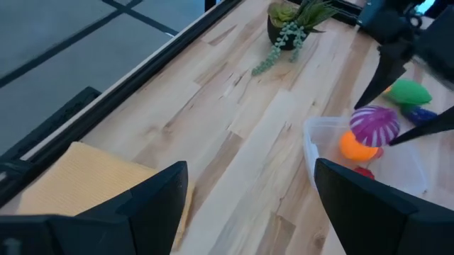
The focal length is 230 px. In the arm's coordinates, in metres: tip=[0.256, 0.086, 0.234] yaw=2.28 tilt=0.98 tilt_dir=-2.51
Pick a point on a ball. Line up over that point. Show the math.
Ball: pixel (373, 125)
Spot straight below the gripper: (216, 250)
Offset right in the picture ≈ 0.169 m
Offset up in the picture ≈ 0.112 m
Picture right, in the arm's axes = (cos(yaw), sin(yaw)) = (cos(2.28), sin(2.28)) = (-0.651, 0.759)
Picture up, in the arm's axes = (-sin(yaw), cos(yaw)) = (-0.759, -0.651)
Move = offset right · picture right + offset up · picture up = 0.169 · (-0.651, 0.759) + 0.112 · (-0.759, -0.651) = (-0.195, 0.055) m
New position = tip + move = (0.256, 0.086) + (-0.195, 0.055) = (0.061, 0.141) m
Length of the move = √((-0.195)² + 0.055²) = 0.203 m
Already lined up (within 0.02 m)? 0.203 ≥ 0.02, so no
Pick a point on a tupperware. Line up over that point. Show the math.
Tupperware: pixel (323, 142)
Spot straight below the gripper: (216, 250)
Offset right in the picture ≈ 0.180 m
Offset up in the picture ≈ 0.172 m
Picture right, in the arm's axes = (cos(yaw), sin(yaw)) = (cos(2.28), sin(2.28)) = (-0.651, 0.759)
Picture up, in the arm's axes = (-sin(yaw), cos(yaw)) = (-0.759, -0.651)
Move = offset right · picture right + offset up · picture up = 0.180 · (-0.651, 0.759) + 0.172 · (-0.759, -0.651) = (-0.248, 0.025) m
New position = tip + move = (0.256, 0.086) + (-0.248, 0.025) = (0.008, 0.111) m
Length of the move = √((-0.248)² + 0.025²) = 0.249 m
Already lined up (within 0.02 m)? 0.249 ≥ 0.02, so no
